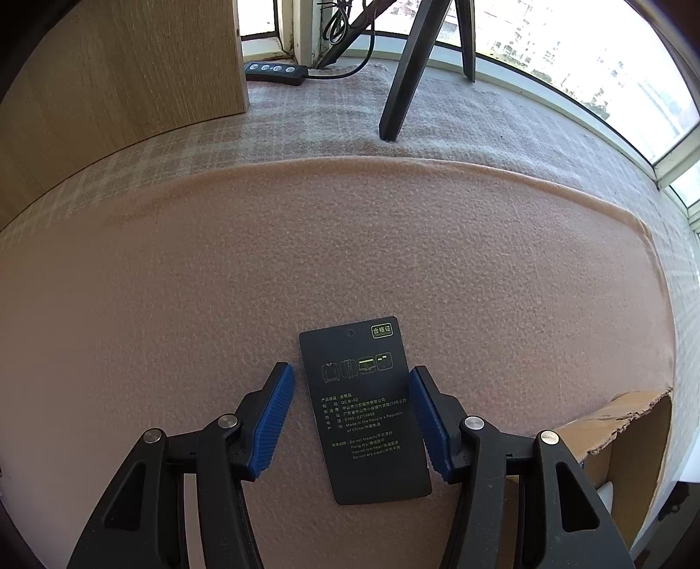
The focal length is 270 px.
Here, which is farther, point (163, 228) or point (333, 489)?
point (163, 228)

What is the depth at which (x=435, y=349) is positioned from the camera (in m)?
0.133

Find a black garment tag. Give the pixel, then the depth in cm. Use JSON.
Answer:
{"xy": [363, 412], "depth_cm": 12.1}

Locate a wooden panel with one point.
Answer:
[110,79]

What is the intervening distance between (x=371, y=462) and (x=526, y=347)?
112mm

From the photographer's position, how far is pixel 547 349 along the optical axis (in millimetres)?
140

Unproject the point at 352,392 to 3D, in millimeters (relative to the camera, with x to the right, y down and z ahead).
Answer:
(1, 44, 123)

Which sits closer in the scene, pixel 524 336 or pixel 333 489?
pixel 333 489

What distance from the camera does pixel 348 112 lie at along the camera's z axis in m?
0.178

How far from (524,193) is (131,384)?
303 millimetres

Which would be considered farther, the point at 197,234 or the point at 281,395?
the point at 197,234

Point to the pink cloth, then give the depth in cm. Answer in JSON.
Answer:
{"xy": [306, 245], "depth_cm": 14.1}

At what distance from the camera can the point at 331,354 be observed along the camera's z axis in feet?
0.416

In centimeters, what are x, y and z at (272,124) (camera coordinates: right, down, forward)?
(-6.0, -13.3, 16.8)

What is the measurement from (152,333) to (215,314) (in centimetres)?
4.4

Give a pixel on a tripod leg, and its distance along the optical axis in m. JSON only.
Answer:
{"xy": [407, 75], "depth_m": 0.133}

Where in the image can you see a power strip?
[276,70]

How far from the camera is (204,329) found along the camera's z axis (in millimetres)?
125

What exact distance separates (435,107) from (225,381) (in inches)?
10.62

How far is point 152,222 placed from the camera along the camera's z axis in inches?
5.41

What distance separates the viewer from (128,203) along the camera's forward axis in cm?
13.8

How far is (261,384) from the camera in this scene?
0.398 ft
